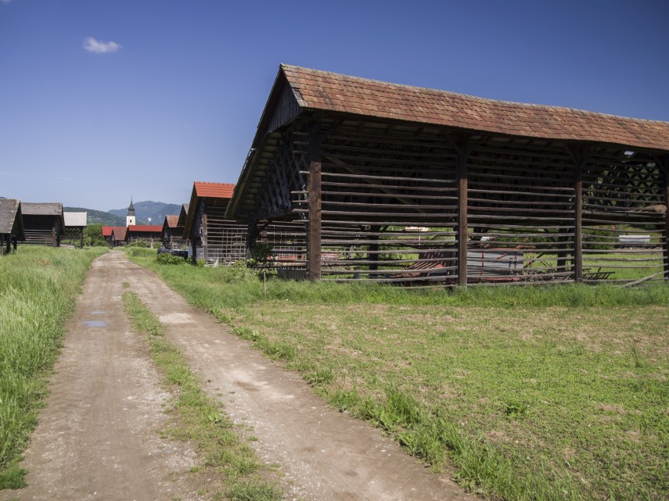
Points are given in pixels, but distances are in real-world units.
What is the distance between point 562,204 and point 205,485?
1621 centimetres

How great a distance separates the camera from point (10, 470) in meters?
3.62

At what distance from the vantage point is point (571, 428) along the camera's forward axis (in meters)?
4.60

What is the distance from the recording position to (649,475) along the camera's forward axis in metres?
3.75

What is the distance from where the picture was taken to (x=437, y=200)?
51.0ft

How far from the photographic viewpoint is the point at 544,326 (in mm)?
10026

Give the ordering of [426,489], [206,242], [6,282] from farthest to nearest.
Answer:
[206,242] → [6,282] → [426,489]

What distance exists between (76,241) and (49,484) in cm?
8431

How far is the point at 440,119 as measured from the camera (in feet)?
45.7

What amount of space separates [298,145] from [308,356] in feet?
27.4

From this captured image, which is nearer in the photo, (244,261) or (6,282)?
(6,282)

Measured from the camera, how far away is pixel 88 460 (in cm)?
394

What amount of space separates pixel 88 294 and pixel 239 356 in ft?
31.2

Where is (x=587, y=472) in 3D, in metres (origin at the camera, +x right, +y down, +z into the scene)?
(1.97, 1.73, 3.76)

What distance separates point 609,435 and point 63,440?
16.2 ft

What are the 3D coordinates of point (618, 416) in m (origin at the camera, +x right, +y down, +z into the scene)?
(2.90, 1.69, 4.94)

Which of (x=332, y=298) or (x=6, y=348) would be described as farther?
(x=332, y=298)

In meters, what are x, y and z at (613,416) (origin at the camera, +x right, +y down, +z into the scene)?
(2.84, 1.69, 4.92)

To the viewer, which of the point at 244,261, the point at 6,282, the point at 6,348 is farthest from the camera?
the point at 244,261

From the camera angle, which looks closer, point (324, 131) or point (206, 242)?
point (324, 131)

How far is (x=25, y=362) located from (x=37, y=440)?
2.19 meters

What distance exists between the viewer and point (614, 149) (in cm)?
1705

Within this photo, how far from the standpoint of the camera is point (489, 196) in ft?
54.1
